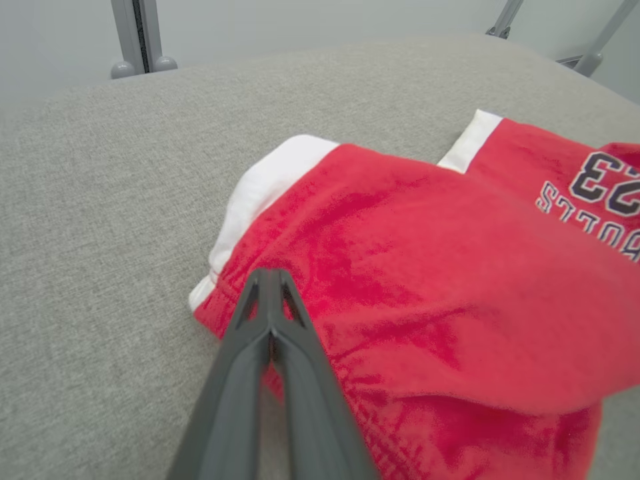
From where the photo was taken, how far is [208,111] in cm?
23.0

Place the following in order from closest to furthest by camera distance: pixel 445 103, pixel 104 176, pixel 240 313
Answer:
pixel 240 313 < pixel 104 176 < pixel 445 103

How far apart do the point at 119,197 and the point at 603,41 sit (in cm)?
132.6

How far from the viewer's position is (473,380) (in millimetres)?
96

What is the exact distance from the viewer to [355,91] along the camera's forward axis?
0.954ft

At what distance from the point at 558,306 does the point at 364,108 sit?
0.206 metres

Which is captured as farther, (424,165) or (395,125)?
(395,125)

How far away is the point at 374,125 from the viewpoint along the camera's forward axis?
25.5cm

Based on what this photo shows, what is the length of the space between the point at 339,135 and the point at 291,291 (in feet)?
0.559

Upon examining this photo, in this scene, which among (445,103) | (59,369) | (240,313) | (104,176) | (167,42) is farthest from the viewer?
(167,42)

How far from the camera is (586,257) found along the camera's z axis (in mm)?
133

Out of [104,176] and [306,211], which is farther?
[104,176]

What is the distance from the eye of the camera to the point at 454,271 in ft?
0.367

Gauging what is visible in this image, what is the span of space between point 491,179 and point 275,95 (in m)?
0.167

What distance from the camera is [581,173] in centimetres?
20.0

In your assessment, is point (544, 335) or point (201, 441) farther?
point (544, 335)

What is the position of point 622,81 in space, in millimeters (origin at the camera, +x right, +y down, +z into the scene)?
(814, -427, 954)

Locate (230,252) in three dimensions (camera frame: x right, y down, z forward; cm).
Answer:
(-3.1, 0.4, 11.1)

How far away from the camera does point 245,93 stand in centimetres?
25.8

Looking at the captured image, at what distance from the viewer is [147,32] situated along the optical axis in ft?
1.661

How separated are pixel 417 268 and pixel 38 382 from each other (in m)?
0.139

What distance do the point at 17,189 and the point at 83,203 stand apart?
3.9 cm

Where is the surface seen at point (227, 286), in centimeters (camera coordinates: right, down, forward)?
(-3.1, 1.6, 10.7)
